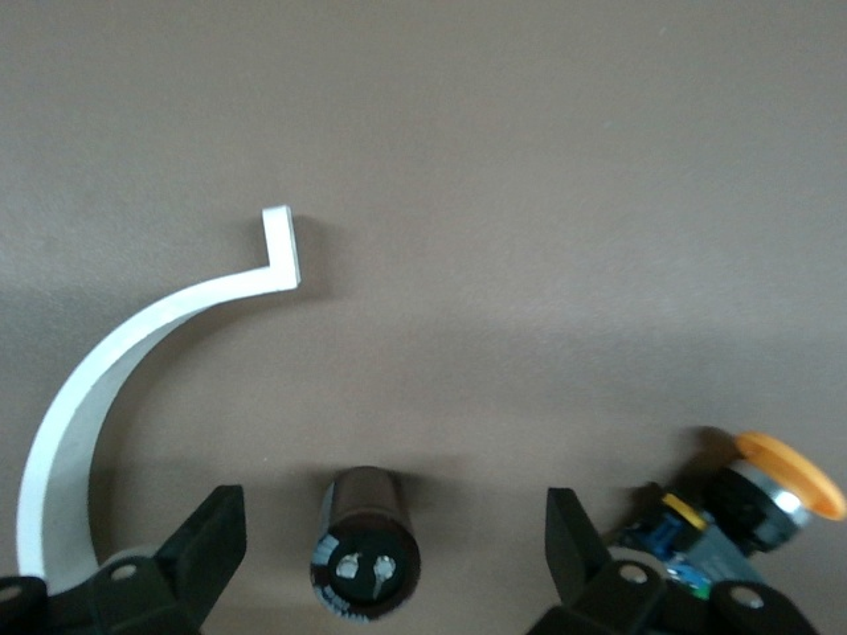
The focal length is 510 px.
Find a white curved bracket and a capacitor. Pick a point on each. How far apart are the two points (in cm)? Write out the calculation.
White curved bracket: at (127, 359), depth ≈ 15.1 cm
Capacitor: at (364, 545), depth ≈ 13.2 cm
Gap in the image plane ≈ 8.6 cm
Depth gap = 15.1 - 13.2 = 1.9 cm
Straight-line distance = sqrt(gap in the image plane^2 + depth gap^2) = sqrt(8.6^2 + 1.9^2) = 8.8 cm
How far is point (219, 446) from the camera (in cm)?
17.3
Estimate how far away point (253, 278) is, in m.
0.15
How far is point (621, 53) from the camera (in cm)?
18.8
